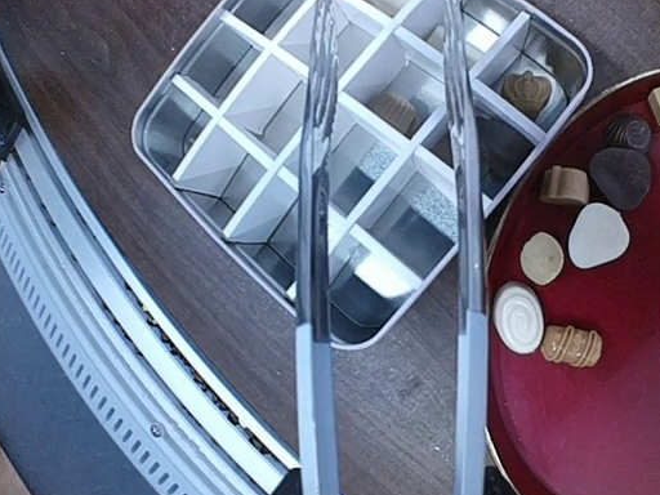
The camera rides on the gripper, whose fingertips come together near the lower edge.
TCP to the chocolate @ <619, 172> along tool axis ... 14 centimetres.
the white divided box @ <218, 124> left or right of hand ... Left.
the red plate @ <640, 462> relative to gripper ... Right by 16 centimetres, down by 12 centimetres, forward by 9 centimetres.
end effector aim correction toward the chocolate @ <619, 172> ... Right by 12 centimetres, up by 4 centimetres.
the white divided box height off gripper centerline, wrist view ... Up by 6 centimetres.
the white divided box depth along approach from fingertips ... 15 centimetres.
